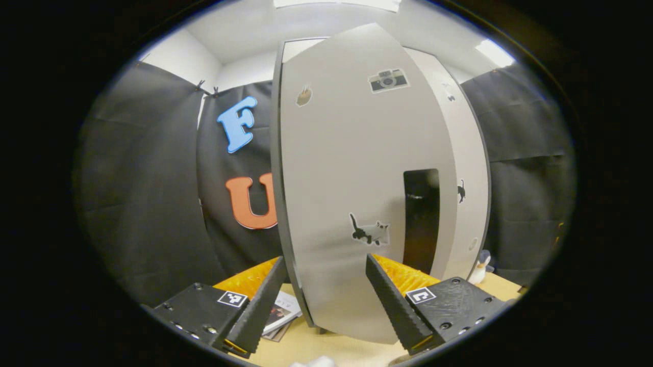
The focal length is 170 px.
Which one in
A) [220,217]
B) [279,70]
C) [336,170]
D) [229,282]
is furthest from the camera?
[220,217]

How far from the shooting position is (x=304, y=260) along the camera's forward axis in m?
0.268

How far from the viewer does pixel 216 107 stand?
712 mm

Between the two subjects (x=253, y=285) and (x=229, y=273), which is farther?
(x=229, y=273)

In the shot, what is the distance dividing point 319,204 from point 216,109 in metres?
0.968

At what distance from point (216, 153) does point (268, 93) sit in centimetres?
48.3

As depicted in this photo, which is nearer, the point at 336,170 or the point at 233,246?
the point at 336,170

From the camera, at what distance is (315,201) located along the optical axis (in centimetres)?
25.1

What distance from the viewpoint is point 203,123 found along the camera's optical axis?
0.685 metres

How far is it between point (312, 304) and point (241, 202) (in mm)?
680

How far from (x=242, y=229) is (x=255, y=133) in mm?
589

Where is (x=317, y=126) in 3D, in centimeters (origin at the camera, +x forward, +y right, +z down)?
(24.1, -1.4, -10.7)

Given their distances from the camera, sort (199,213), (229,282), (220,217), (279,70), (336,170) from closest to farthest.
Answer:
(229,282) → (336,170) → (279,70) → (199,213) → (220,217)

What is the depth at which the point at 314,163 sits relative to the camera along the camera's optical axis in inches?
9.71

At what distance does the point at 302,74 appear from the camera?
250mm

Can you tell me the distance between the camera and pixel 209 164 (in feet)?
2.352

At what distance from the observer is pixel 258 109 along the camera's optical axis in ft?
2.465

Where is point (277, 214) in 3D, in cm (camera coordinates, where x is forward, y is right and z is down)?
(27.7, -8.6, 5.9)

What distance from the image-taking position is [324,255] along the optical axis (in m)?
0.250

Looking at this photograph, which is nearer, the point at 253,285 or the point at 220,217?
the point at 253,285

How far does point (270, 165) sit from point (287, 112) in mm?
566

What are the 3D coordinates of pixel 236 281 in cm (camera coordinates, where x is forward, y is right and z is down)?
(8.0, -6.0, 7.3)

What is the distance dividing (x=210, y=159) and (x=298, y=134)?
0.745 meters
